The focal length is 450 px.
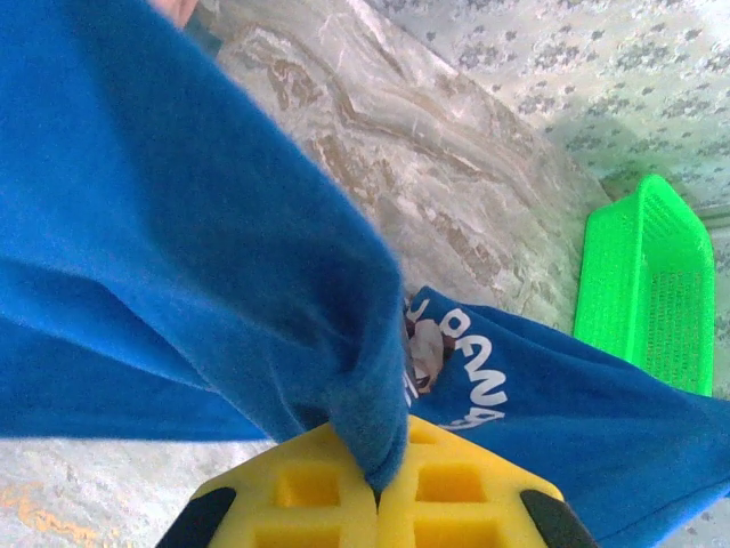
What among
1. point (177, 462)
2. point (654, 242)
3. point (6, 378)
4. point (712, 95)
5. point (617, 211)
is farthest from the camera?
point (654, 242)

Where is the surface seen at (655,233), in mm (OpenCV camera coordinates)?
(475, -69, 740)

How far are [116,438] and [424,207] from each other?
0.353 m

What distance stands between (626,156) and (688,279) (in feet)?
0.808

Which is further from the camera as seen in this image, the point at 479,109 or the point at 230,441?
the point at 479,109

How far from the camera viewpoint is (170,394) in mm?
321

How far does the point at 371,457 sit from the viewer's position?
7.3cm

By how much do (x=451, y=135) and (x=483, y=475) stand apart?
50.6 cm

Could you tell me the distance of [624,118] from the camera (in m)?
0.576

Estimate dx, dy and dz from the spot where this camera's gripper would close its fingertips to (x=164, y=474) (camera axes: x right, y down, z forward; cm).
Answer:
(-14.9, 10.8, 22.5)

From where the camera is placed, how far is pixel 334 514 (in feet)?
0.191

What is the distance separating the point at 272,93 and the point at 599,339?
19.57 inches

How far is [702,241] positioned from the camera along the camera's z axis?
72.1 cm

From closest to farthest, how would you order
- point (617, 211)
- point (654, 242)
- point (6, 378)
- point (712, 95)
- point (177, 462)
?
point (6, 378)
point (177, 462)
point (712, 95)
point (617, 211)
point (654, 242)

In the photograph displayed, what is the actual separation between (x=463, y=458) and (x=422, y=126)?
473mm

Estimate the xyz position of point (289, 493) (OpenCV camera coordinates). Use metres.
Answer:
(-0.013, 0.035, 0.070)

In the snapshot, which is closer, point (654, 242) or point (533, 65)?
point (533, 65)

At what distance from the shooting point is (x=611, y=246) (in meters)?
0.618

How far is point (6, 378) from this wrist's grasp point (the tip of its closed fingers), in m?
0.288

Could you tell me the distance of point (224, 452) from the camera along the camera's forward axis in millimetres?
343

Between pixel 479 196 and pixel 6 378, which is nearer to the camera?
pixel 6 378

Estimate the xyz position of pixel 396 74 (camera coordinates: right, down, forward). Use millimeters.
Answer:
(28, -217, 485)

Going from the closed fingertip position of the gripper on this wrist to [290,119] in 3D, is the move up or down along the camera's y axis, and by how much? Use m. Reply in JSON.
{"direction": "up", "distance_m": 0.175}

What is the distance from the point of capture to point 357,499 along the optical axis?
0.201 feet

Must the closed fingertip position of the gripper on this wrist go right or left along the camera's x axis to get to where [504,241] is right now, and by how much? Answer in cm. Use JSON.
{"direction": "right", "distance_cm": 16.9}

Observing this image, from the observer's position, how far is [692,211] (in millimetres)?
695

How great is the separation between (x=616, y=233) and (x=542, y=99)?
0.692ft
